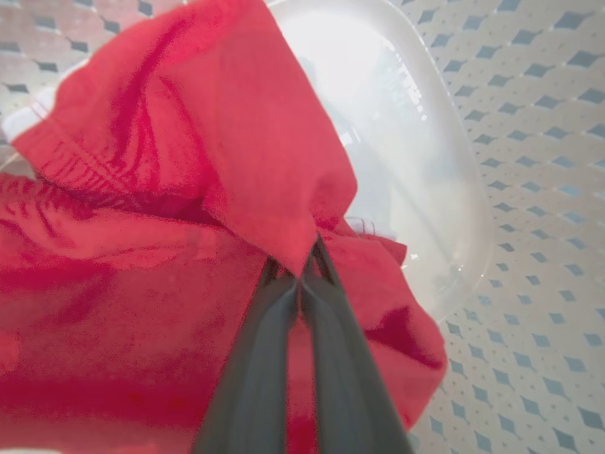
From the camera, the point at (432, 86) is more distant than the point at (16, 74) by 4.1 cm.
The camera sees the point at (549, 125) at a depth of 10.6 cm.
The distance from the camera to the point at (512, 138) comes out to 12.2 cm.
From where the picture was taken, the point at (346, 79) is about 15.7 cm away.
